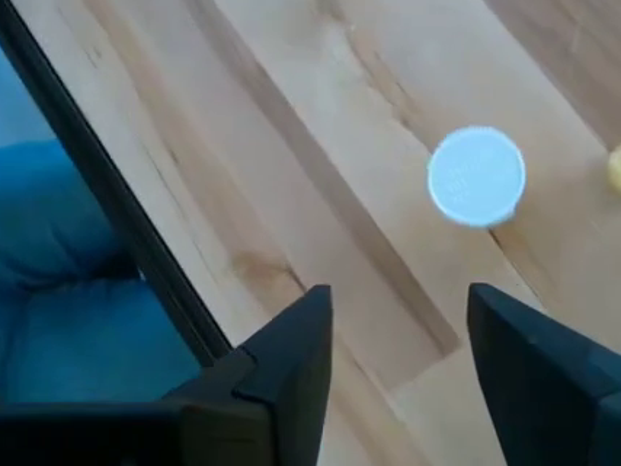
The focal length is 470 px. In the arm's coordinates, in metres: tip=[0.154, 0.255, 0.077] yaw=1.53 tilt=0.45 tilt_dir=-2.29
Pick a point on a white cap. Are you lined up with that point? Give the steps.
White cap: at (477, 162)
Where the gripper would land: (466, 250)
Gap right in the picture ≈ 0.012 m
Gap up in the picture ≈ 0.034 m
Picture right, in the arm's axes = (cos(yaw), sin(yaw)) = (cos(1.53), sin(1.53)) = (0.041, 0.999)
Picture up, in the arm's axes = (-sin(yaw), cos(yaw)) = (-0.999, 0.041)
Move = gap right × picture right + gap up × picture up = 0.012 × (0.041, 0.999) + 0.034 × (-0.999, 0.041) = (-0.033, 0.013) m
New position = tip + move = (0.154, 0.255) + (-0.033, 0.013) = (0.121, 0.268) m
Length of the move = √((-0.033)² + 0.013²) = 0.035 m
Lined up (within 0.02 m)? 0.035 ≥ 0.02, so no
